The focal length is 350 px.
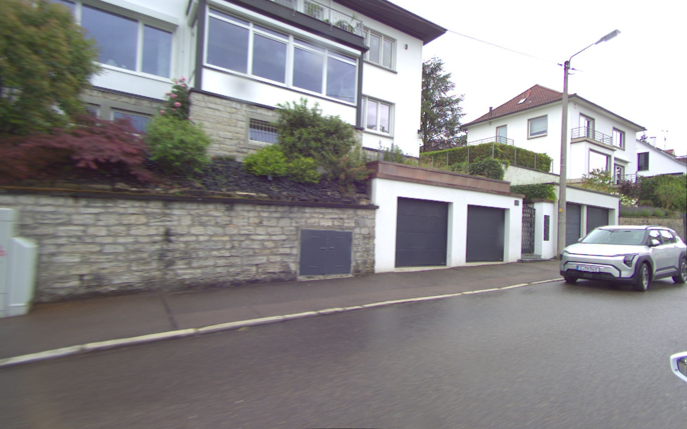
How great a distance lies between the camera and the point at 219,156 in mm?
9481

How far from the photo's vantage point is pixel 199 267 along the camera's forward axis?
292 inches

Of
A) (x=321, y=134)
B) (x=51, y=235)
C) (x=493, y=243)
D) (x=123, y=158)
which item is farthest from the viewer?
(x=493, y=243)

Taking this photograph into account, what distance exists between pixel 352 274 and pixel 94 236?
225 inches

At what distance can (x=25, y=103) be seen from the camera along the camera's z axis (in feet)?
21.0

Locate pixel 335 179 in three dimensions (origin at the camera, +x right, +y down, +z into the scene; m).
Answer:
(-0.31, -1.03, 10.07)

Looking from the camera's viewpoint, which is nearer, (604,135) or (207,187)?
(207,187)

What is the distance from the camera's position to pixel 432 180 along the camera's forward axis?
11.2m

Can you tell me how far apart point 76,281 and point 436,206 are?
965 centimetres

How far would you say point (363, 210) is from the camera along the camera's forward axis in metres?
9.79

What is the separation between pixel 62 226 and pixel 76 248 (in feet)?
1.45

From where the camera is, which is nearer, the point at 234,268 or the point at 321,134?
the point at 234,268

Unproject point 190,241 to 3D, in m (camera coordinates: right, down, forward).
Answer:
(-3.24, 0.49, 7.31)

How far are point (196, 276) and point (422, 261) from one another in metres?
6.91

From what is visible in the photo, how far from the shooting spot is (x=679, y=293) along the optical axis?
25.6 ft

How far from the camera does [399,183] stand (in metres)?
10.6

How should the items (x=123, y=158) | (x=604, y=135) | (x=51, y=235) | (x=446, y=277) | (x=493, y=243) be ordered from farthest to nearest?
(x=604, y=135) > (x=493, y=243) > (x=446, y=277) > (x=123, y=158) > (x=51, y=235)

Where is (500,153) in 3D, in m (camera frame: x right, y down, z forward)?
(8.22, -3.23, 18.78)

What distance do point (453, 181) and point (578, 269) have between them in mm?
4372

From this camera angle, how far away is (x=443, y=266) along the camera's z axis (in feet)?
36.9

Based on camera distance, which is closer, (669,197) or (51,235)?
(51,235)

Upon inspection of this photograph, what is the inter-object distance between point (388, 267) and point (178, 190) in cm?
597

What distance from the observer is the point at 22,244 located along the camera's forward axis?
5499mm
